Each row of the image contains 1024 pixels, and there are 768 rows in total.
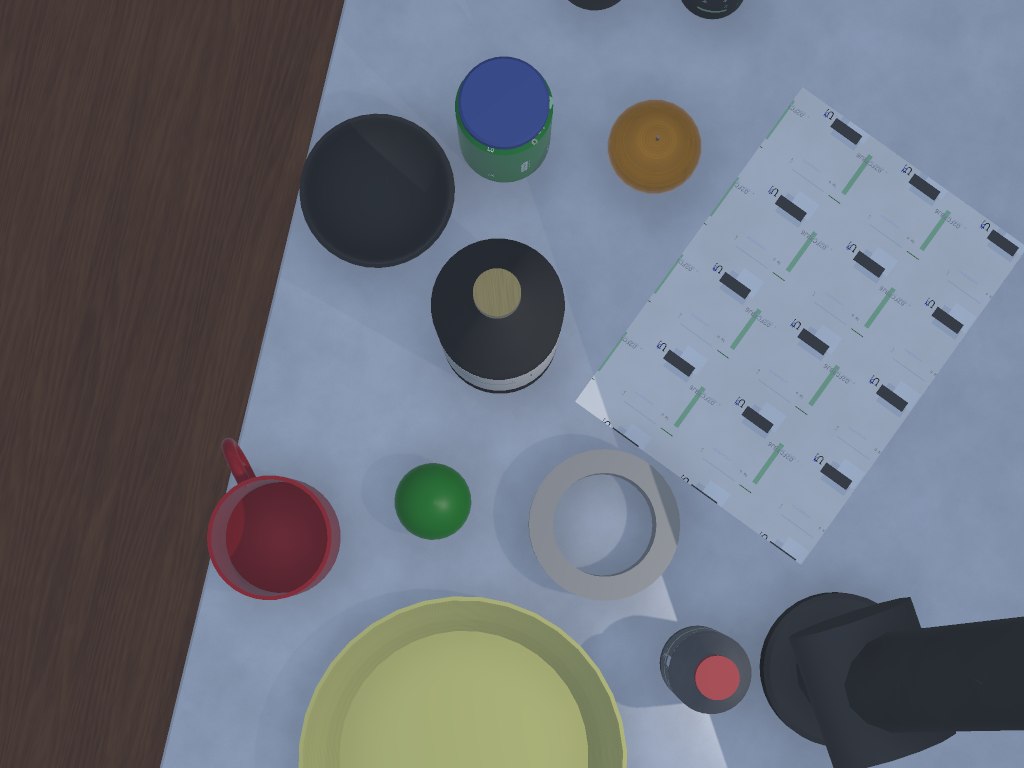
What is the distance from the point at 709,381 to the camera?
5.564 ft

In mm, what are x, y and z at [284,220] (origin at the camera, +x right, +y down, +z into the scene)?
(-261, -188, 2571)

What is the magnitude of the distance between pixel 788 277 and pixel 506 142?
0.272 m

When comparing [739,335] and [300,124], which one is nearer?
[739,335]

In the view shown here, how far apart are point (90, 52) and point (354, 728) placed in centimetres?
117.1

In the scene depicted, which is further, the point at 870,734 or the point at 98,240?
the point at 98,240

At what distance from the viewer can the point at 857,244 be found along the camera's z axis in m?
1.703

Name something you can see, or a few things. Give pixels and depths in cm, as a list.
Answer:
- bottle [498,314]: 138.7 cm

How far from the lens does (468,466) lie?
5.551ft

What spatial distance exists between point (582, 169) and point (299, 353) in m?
0.257

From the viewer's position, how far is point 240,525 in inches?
66.34

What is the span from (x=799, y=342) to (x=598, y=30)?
0.284m

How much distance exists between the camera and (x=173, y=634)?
8.332ft

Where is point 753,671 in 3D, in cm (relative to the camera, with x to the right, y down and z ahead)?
(18.1, 21.6, 168.2)

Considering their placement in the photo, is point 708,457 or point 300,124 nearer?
point 708,457

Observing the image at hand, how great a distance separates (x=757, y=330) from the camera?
66.87 inches

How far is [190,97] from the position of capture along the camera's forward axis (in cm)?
258.0

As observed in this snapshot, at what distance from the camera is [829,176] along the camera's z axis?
5.598ft
